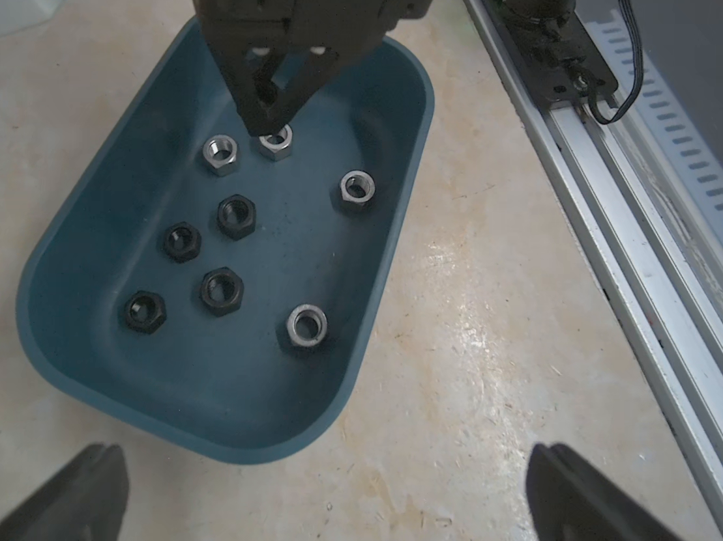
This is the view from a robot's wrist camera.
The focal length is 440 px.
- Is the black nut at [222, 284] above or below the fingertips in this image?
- Above.
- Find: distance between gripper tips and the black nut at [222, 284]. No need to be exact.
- Approx. 18 cm.
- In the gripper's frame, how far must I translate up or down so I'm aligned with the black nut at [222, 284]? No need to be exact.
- Down by 7 cm.
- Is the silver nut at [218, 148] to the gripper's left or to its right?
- Left.
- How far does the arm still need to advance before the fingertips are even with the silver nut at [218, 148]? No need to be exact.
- Approx. 23 cm.
